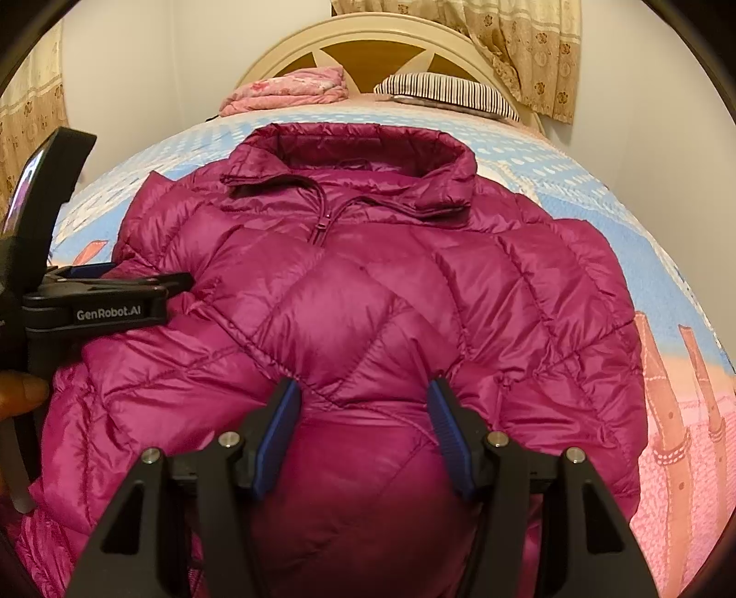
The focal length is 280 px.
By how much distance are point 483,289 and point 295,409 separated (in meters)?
0.103

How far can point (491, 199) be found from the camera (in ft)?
0.686

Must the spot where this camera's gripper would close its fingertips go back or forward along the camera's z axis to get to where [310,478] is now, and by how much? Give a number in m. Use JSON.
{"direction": "back", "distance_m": 0.046}

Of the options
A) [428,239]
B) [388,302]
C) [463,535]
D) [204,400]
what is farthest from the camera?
[428,239]

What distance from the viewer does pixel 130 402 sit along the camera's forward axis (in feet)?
0.287

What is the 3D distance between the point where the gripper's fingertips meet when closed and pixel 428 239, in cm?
9.7

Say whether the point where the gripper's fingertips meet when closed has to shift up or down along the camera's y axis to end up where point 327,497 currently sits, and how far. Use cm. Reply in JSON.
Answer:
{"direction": "down", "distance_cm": 2.3}

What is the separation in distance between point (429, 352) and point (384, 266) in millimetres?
50

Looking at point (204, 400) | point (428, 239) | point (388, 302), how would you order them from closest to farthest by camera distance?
point (204, 400) → point (388, 302) → point (428, 239)

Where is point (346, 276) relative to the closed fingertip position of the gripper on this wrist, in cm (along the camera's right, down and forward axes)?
(-0.7, -5.4, 0.2)

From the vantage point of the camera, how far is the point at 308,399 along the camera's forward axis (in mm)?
110

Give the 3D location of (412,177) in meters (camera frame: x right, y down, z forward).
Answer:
(0.051, -0.132, 0.248)

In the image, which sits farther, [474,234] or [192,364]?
[474,234]

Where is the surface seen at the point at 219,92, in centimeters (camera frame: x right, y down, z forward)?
(-90.9, -143.2, 123.3)

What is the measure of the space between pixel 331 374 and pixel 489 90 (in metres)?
1.332

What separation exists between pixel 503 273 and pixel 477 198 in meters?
0.106

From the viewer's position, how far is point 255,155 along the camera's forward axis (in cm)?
22.0

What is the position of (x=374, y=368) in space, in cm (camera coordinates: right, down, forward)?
(0.6, 2.2, 11.1)

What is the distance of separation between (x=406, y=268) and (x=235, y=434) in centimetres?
10.6

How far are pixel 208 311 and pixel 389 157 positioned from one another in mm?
237

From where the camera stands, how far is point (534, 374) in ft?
0.351

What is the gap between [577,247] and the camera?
14.0 cm

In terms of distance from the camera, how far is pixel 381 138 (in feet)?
0.822

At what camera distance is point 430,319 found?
0.400 feet

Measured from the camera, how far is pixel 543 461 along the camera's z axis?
64 mm

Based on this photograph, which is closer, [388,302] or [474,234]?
[388,302]

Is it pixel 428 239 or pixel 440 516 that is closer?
pixel 440 516
